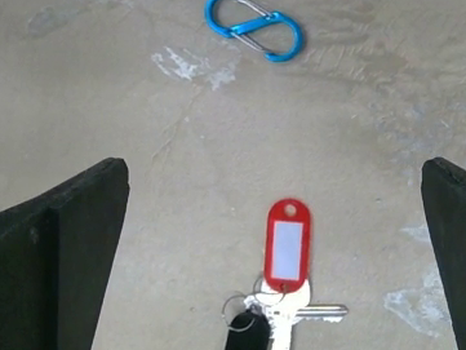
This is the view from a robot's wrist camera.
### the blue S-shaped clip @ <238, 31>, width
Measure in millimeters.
19 millimeters

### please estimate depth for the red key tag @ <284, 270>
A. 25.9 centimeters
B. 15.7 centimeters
A

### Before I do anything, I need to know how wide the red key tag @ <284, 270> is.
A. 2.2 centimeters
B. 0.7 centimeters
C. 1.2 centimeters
A

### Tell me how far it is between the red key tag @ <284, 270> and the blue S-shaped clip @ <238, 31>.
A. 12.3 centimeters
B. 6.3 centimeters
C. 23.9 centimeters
A

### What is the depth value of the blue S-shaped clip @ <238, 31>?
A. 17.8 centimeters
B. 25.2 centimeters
B

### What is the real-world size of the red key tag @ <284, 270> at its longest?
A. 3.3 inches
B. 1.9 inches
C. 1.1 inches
B

